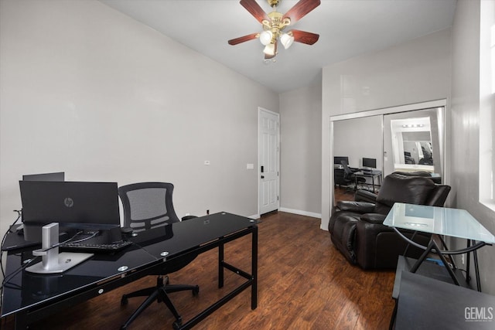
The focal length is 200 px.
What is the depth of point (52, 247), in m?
0.975
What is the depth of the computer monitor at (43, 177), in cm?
155.6
